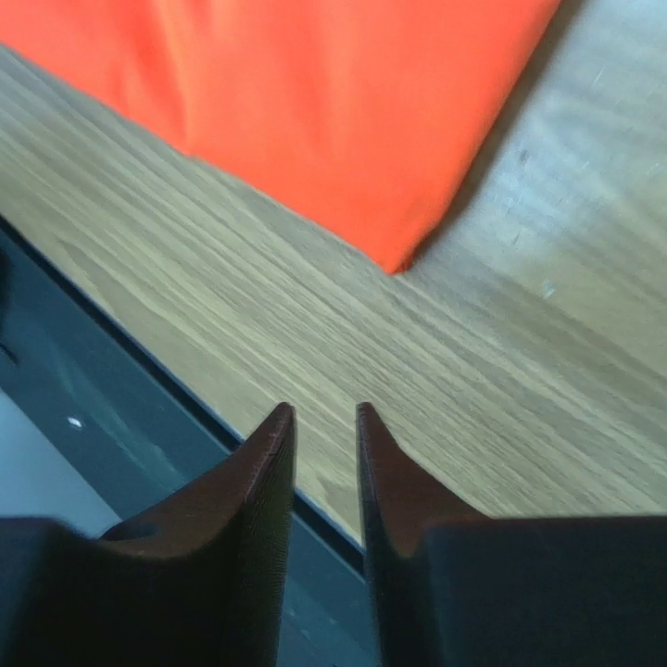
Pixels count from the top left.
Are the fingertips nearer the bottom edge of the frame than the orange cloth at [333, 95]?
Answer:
Yes
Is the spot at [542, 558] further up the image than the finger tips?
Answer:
No
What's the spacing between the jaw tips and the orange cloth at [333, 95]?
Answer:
Approximately 100 millimeters
